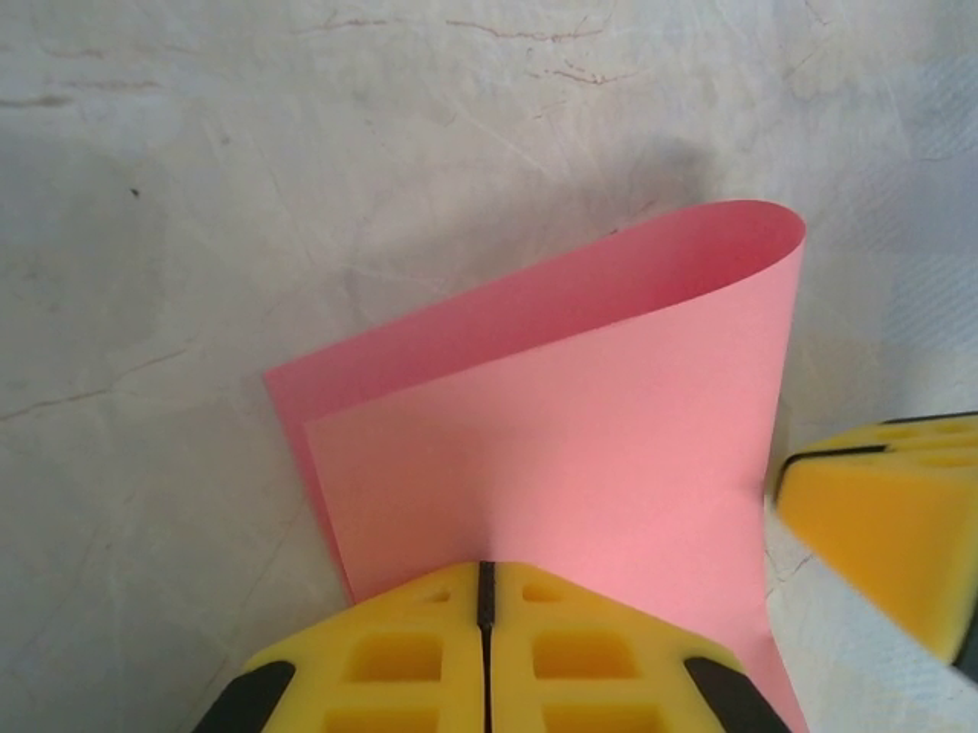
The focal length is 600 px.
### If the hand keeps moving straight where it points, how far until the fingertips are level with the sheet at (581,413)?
About 1.6 cm.

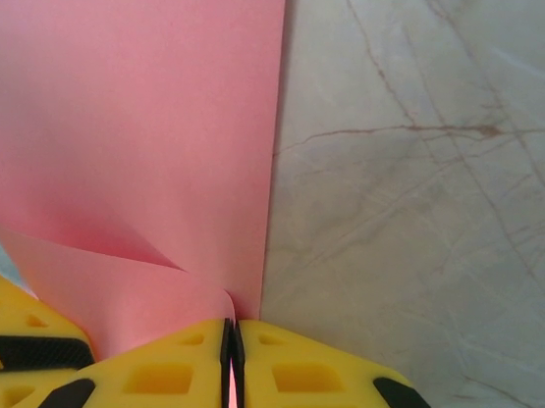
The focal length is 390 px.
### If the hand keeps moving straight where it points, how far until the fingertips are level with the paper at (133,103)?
About 1.6 cm.

